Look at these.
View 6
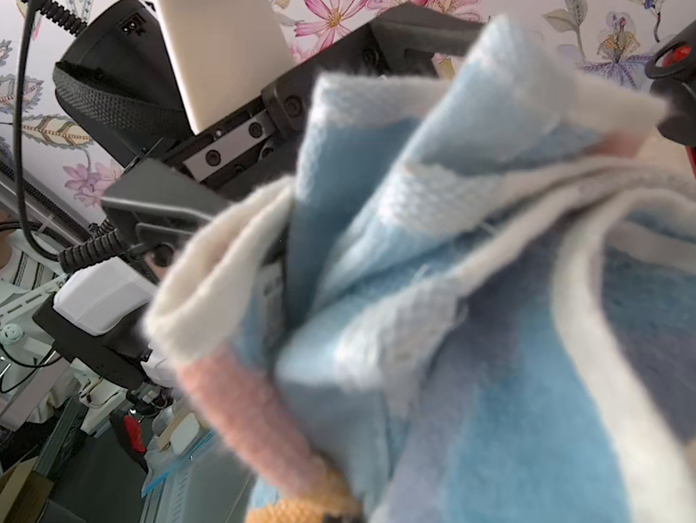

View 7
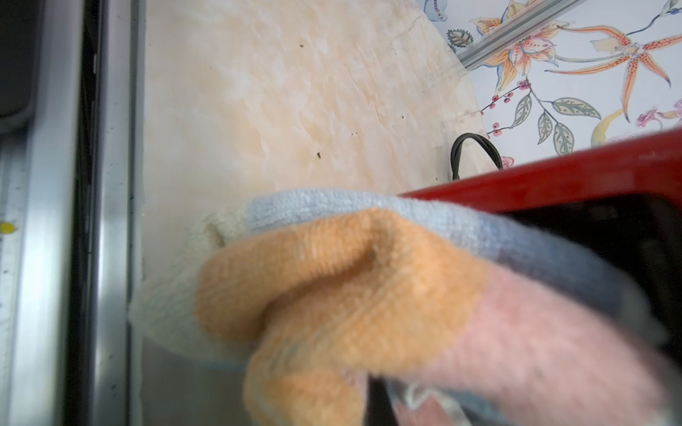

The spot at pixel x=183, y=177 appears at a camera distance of 0.114m.
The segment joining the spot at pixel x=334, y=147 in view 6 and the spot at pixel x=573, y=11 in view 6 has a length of 0.726m.
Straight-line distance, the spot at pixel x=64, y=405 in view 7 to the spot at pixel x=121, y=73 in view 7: 0.110m.
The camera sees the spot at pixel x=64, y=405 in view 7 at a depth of 0.076m.
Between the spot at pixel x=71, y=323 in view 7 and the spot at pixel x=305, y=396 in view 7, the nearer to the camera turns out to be the spot at pixel x=305, y=396 in view 7.
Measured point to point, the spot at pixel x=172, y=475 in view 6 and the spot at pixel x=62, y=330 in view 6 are 0.622m apart.
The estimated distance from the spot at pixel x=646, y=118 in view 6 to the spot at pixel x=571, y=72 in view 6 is 0.019m.
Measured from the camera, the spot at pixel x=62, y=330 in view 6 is 0.365m away.
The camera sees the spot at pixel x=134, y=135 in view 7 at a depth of 0.104m.
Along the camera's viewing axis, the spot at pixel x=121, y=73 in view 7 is 0.106m out.
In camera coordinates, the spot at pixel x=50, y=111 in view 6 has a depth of 0.627m.
